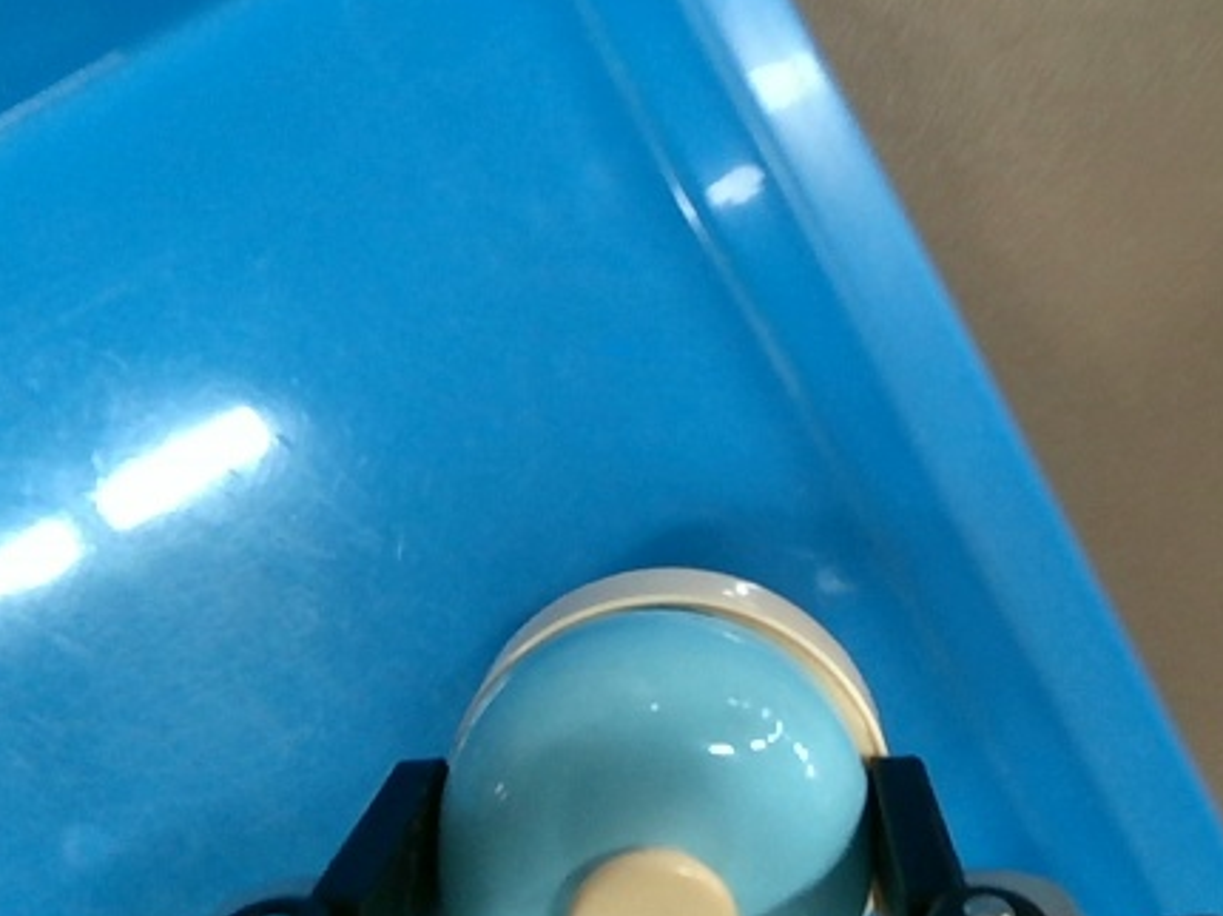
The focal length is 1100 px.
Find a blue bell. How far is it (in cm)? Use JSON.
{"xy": [644, 866], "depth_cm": 12.3}
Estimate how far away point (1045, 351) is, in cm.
18.6
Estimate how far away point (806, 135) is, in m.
0.150
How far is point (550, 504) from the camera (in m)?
0.182
